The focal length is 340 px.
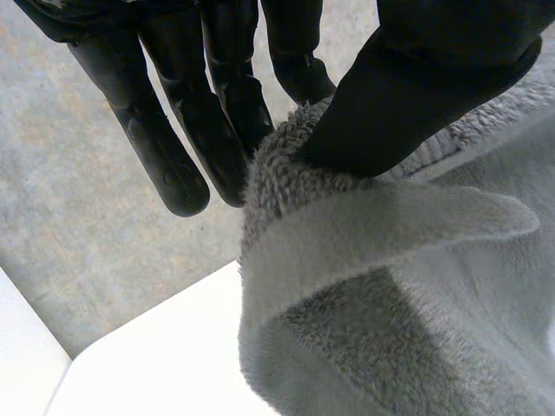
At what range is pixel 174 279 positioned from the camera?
743 millimetres

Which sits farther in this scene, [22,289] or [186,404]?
[22,289]

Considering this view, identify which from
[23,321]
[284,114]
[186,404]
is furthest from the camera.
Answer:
[284,114]

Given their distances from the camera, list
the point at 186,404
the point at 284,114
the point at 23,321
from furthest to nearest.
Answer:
the point at 284,114
the point at 23,321
the point at 186,404

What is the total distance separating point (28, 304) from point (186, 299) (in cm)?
29.6

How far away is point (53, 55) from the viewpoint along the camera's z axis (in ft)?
2.048

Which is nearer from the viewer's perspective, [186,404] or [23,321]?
[186,404]

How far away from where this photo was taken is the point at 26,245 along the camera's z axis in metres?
0.649

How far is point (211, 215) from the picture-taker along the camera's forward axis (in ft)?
2.468

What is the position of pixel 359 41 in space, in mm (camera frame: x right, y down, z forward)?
(194, -407, 811)

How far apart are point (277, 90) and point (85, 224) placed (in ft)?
1.621

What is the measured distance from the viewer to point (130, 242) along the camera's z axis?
706mm

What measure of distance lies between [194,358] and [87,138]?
0.468m

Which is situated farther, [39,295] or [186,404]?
[39,295]

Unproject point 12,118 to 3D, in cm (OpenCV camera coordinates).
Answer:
(-48.6, -17.0, 61.7)

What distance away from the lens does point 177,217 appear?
73.0 centimetres

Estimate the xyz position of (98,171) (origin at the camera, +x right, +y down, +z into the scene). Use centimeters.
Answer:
(-35.7, -7.9, 67.2)

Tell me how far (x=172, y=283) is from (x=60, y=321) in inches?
8.93

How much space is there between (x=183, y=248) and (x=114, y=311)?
193 mm

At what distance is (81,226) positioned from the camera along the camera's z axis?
67.4 cm

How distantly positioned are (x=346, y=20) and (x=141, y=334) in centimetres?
81.5

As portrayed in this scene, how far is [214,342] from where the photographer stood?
0.503 metres

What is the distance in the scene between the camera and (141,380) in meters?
0.489
